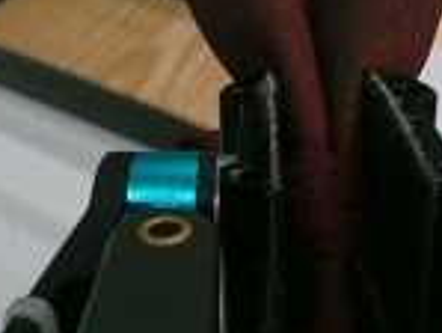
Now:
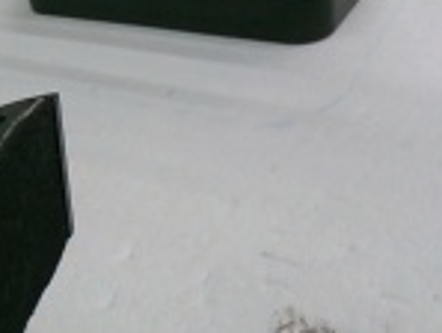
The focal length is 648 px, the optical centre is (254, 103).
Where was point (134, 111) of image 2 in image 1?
hidden
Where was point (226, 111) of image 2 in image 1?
hidden
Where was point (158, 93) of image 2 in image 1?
hidden
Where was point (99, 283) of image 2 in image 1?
out of view
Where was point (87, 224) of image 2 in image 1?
out of view
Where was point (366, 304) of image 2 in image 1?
out of view
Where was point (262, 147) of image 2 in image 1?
out of view
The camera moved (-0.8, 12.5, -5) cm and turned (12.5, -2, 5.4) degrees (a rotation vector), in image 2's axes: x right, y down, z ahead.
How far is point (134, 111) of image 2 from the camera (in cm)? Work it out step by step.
Match in image 1: hidden, so can't triangulate
Depth by eye: about 28.1 cm
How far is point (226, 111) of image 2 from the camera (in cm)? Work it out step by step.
Match in image 1: hidden, so can't triangulate
Depth by eye: about 27.3 cm
